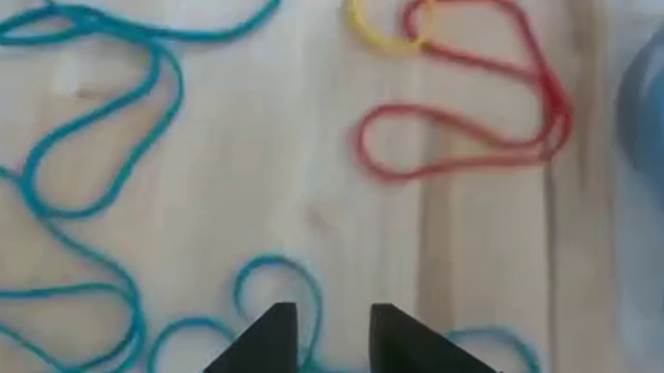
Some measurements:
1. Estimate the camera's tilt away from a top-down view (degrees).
24°.
